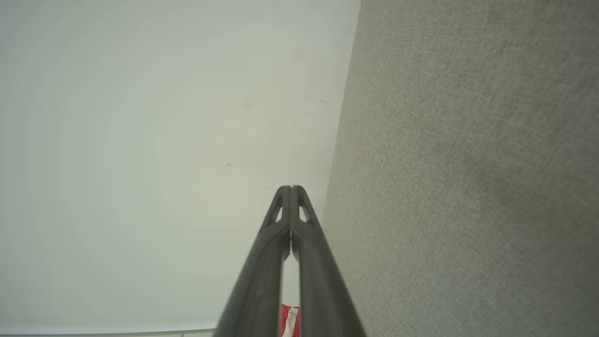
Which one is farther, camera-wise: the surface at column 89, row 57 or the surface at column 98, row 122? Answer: surface at column 98, row 122
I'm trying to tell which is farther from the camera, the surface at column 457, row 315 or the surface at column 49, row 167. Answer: surface at column 49, row 167
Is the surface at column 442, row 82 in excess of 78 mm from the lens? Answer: Yes.
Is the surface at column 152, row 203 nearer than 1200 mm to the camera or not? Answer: Yes.
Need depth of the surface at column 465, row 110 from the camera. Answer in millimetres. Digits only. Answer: 135
